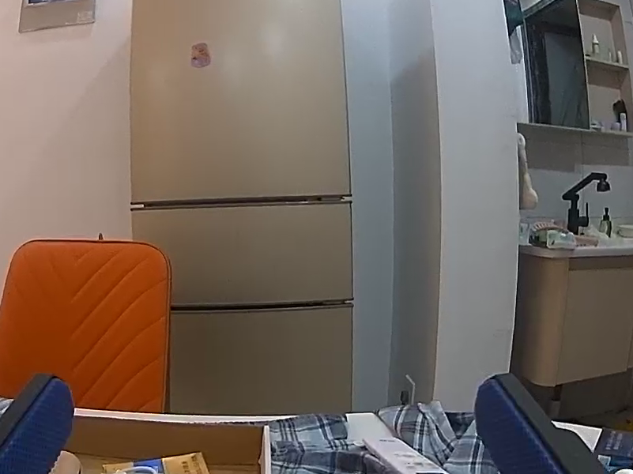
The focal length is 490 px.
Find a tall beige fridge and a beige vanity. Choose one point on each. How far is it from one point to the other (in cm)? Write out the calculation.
Tall beige fridge: at (237, 54), depth ≈ 110.0 cm
Beige vanity: at (597, 310), depth ≈ 122.5 cm
Gap across the image ≈ 125.6 cm
Depth gap = 122.5 − 110.0 = 12.5 cm
Total distance = √(gap across the image² + depth gap²) = √(125.6² + 12.5²) = 126.2 cm
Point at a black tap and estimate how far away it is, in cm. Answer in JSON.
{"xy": [580, 221], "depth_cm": 159.2}
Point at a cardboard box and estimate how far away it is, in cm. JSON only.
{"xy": [237, 449], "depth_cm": 39.1}
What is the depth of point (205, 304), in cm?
113.5
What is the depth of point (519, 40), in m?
1.543
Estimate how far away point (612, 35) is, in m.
1.590
